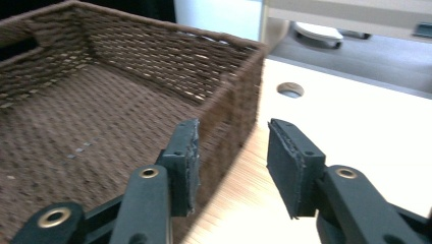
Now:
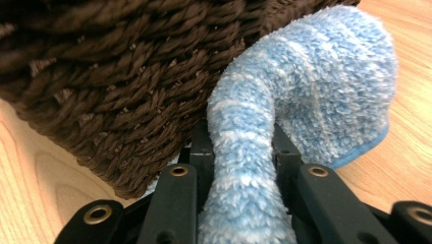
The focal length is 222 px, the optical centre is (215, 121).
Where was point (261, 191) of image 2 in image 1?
out of view
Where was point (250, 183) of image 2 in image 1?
out of view
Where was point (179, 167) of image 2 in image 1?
on the gripper
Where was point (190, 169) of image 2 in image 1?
on the gripper
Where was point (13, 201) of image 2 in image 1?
out of view
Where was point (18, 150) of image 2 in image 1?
out of view
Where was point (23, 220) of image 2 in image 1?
out of view
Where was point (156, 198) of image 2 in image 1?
on the gripper
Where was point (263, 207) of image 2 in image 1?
out of view
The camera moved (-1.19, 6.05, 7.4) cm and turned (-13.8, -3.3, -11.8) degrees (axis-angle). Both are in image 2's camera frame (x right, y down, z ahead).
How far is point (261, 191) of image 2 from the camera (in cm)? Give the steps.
Same point in image 1: out of view, so can't triangulate
Estimated depth ~ 6.5 cm
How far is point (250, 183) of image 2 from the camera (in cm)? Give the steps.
Same point in image 1: out of view, so can't triangulate
Estimated depth ~ 6.7 cm
